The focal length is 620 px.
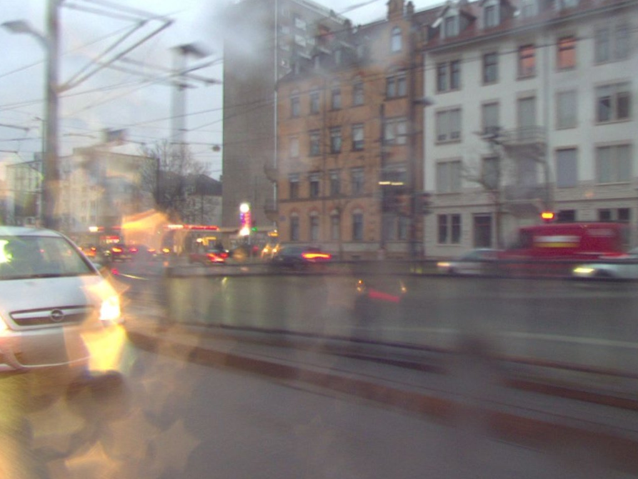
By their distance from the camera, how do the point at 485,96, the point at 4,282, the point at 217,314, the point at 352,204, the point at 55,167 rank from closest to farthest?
the point at 4,282, the point at 217,314, the point at 55,167, the point at 485,96, the point at 352,204

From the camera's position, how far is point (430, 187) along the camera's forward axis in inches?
1715

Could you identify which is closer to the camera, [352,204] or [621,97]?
[621,97]

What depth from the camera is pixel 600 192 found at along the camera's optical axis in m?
35.3

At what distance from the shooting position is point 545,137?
3756cm

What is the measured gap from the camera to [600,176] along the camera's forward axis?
35.4 metres

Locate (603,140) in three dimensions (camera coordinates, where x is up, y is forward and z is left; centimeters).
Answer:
(562, 3517, -1671)

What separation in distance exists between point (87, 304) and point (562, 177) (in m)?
34.5

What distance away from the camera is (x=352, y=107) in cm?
4881

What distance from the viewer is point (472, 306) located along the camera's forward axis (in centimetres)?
546

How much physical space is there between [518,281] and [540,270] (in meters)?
4.08

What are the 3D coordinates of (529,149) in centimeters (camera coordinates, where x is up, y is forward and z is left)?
(550, 3841, -1336)

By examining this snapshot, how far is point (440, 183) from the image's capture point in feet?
142

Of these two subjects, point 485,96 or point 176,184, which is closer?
point 176,184

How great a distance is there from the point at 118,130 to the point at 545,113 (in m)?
31.7

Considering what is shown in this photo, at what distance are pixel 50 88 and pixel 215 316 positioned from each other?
8.70 metres

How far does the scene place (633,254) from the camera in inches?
670

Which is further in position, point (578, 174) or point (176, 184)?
point (578, 174)

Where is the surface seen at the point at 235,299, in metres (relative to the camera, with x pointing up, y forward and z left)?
(-0.74, 8.16, 1.05)

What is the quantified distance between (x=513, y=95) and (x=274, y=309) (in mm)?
35503

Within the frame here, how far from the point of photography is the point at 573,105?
36646mm

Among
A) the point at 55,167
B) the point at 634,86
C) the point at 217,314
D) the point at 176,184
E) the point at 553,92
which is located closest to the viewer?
the point at 217,314

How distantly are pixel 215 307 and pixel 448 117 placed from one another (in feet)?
120
